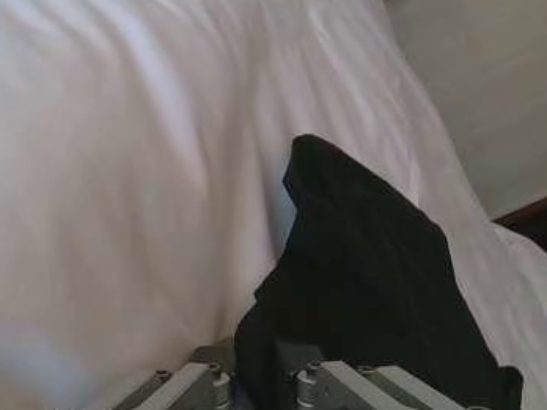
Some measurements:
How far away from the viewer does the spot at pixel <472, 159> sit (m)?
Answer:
3.632 metres from the camera.
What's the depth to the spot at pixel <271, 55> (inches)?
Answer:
I'd estimate 16.9 inches.
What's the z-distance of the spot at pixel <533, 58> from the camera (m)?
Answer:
3.348 metres from the camera.
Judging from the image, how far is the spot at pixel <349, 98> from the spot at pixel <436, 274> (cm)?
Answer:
Around 24.3 centimetres, point to point.
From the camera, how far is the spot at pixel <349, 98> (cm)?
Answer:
Its depth is about 62.1 centimetres.
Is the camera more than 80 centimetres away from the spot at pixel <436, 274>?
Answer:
No.
